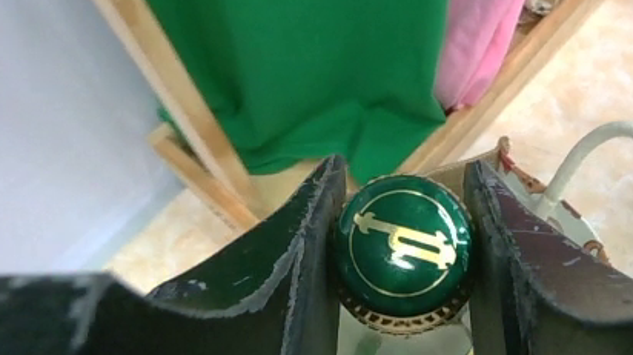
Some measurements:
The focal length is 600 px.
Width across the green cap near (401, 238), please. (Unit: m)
0.020
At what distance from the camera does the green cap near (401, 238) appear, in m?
0.095
